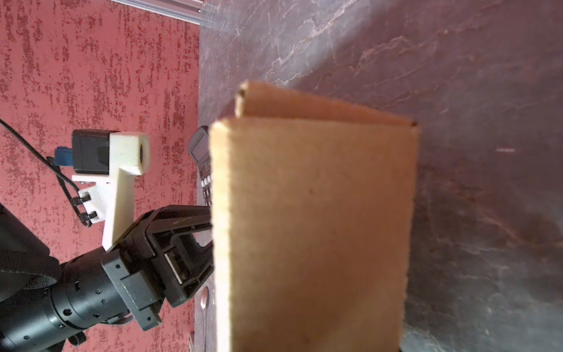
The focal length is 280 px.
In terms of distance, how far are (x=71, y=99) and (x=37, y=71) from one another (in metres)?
0.061

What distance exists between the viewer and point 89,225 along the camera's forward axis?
0.252 meters

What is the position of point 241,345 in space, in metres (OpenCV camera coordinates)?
(-0.008, 0.032, 0.056)

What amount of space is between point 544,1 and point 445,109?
0.047 meters

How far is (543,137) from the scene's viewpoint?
0.092 metres

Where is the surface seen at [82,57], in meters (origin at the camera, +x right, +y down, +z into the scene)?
(-0.371, -0.209, 0.574)

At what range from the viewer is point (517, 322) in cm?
9.8

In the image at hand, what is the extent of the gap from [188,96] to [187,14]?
6.15 inches

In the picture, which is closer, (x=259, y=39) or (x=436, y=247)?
(x=436, y=247)

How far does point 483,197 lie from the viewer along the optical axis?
110 millimetres

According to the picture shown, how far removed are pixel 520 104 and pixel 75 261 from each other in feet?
1.052

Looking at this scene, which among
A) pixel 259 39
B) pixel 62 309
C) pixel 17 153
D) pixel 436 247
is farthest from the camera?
pixel 17 153

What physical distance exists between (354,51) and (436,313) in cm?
15.2

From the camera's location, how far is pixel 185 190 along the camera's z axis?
0.689 m

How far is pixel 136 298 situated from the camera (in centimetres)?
21.9

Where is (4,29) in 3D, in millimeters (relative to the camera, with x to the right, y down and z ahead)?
(-462, -231, 525)

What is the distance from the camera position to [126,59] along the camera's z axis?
0.604 metres

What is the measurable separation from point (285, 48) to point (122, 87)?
47.4cm

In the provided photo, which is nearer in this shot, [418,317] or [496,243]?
[496,243]

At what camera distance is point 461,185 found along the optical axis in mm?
118

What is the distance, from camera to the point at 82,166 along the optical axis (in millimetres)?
227

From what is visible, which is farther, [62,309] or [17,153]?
[17,153]

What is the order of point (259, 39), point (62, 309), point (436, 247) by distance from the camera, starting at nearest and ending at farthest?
1. point (436, 247)
2. point (62, 309)
3. point (259, 39)
